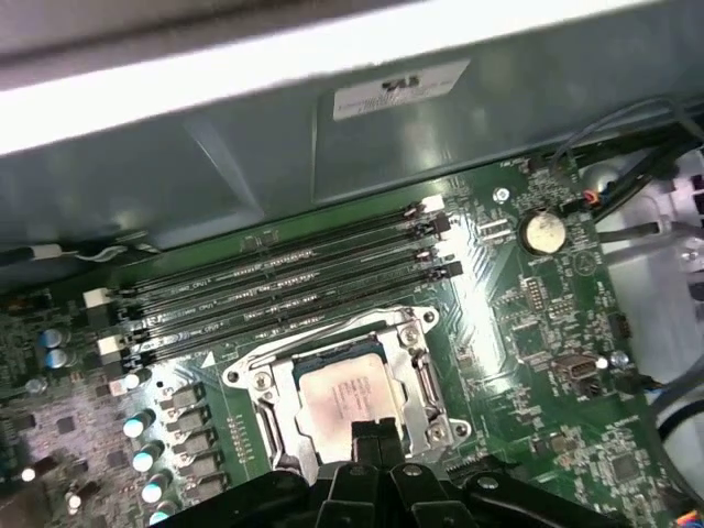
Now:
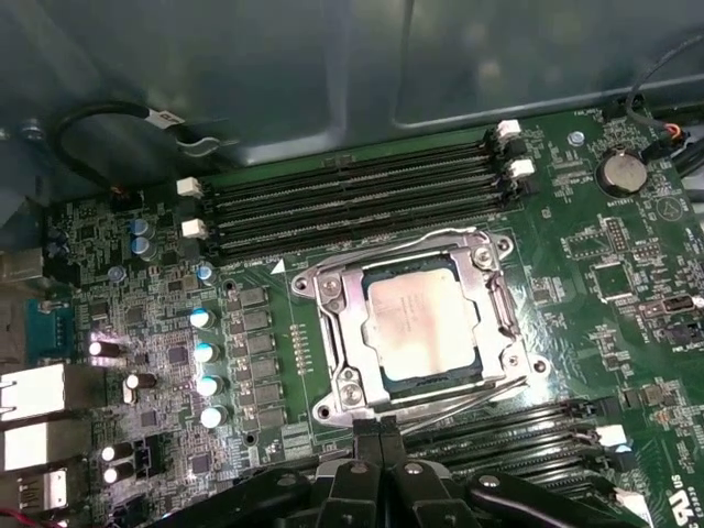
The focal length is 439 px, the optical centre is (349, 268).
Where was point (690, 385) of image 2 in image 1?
[590, 429]
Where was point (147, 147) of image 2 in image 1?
[42, 267]
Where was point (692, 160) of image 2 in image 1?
[611, 201]
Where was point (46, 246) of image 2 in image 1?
out of view
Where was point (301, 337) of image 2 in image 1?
[239, 427]
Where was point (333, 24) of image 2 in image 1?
[230, 174]
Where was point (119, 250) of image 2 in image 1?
[34, 357]
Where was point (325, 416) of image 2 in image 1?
hidden
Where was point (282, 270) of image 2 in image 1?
[212, 362]
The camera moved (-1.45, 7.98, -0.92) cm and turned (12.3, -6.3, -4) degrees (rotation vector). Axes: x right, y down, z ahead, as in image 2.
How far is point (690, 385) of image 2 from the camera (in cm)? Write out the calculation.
In image 1: (590, 429)
Lens distortion: small
Without the rotation = (590, 429) rotated by (-12.3, 6.3, 4) degrees = (675, 588)
Disparity in y = 588 - 385 = 203 px
Pixels from centre = 588 - 268 = 320 px
Depth = (focal length · move down - pixels from centre · move ahead) / disparity = (439 · 7.98 - 320 · (-0.92)) / 203 = (3503.22 - (-294.4)) / 203 = 3797.62 / 203 = 18.7 cm
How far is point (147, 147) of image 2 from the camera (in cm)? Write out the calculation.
In image 1: (42, 267)
Lens distortion: small
Without the rotation = (42, 267) rotated by (-12.3, 6.3, 4) degrees = (102, 341)
Disparity in y = 341 - 147 = 194 px
Pixels from centre = 341 - 268 = 73 px
Depth = (focal length · move down - pixels from centre · move ahead) / disparity = (439 · 7.98 - 73 · (-0.92)) / 194 = (3503.22 - (-67.16)) / 194 = 3570.38 / 194 = 18.4 cm
